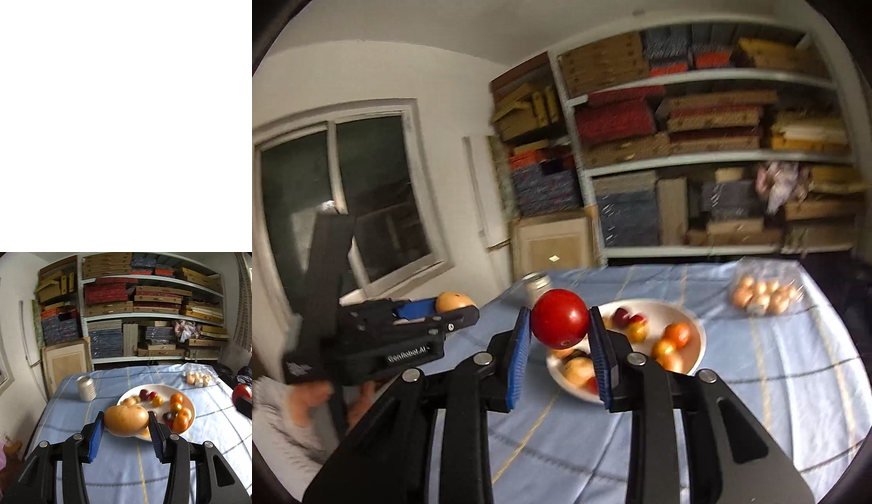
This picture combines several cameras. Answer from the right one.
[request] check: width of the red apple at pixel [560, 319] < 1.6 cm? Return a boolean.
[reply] false
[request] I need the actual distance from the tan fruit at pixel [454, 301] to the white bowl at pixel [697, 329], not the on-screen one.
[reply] 36.0 cm
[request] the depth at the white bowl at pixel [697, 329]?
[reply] 33.0 cm
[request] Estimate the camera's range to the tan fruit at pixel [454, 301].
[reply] 20.3 cm
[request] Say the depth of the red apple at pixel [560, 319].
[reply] 11.0 cm
